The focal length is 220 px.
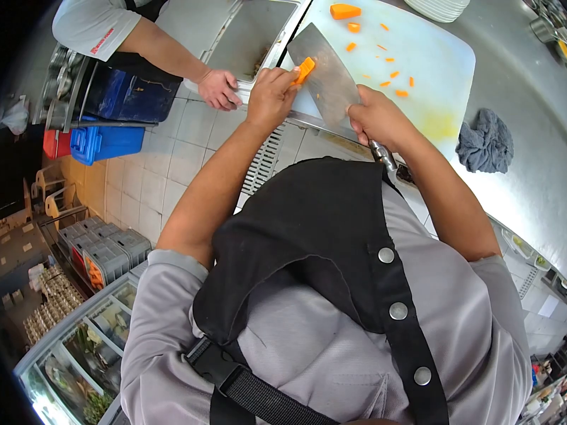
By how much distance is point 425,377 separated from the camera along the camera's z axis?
0.094 m

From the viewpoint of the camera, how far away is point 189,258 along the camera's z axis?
252 millimetres

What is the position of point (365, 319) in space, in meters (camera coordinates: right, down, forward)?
(0.059, 0.080, 0.141)

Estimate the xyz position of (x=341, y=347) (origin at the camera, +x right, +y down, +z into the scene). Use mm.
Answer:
(36, 91, 123)

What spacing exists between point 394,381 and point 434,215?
10.41 inches

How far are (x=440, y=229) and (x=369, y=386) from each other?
0.269 metres

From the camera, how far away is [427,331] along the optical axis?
0.120 m

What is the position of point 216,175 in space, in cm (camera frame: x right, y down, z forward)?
(-10.3, -5.7, 32.3)

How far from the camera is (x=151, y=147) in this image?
4.464ft

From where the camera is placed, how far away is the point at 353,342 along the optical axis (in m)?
0.123

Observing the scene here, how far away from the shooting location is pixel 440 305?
13.1 cm

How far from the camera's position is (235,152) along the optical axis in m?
0.343

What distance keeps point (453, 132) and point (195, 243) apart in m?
0.508

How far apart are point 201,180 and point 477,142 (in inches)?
21.16

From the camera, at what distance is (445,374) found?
0.091 metres

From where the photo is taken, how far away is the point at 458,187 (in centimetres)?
23.1
